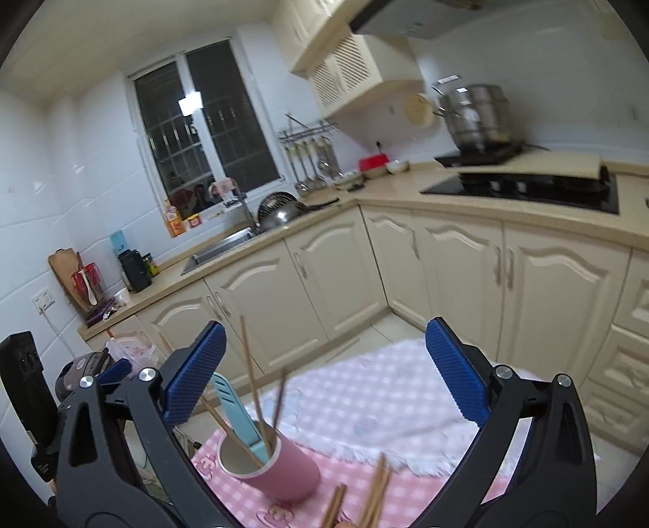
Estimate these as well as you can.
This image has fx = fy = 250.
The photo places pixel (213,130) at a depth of 1.5 m.
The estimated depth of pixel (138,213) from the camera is 1.3 m.
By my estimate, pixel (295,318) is 1.3 m from the camera.
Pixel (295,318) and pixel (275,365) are 0.3 m apart.
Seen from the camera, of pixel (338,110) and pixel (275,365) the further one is pixel (338,110).
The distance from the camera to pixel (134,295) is 1.1 m.
